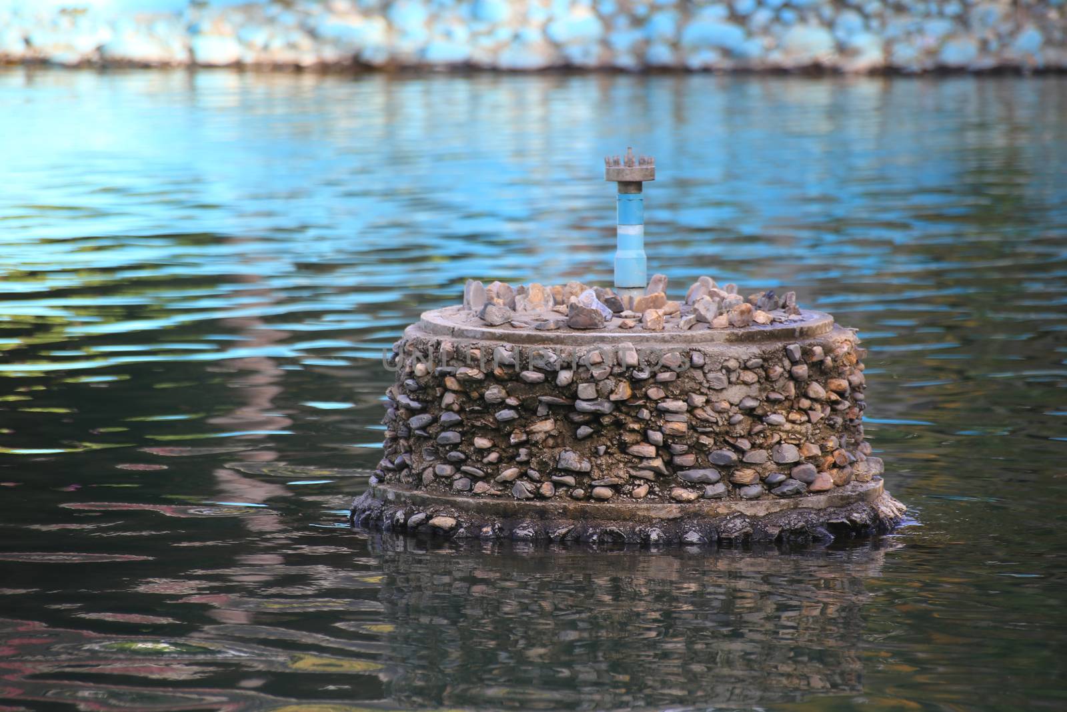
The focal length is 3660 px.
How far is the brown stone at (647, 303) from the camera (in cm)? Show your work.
Edges: (632, 305), (666, 299)
True size ≈ 15.3 cm
Apparent size = √((666 - 632)² + (305 - 299)²) = 35 px
Depth = focal length · true size / apparent size = 3660 · 15.3 / 35 = 1599.9 cm
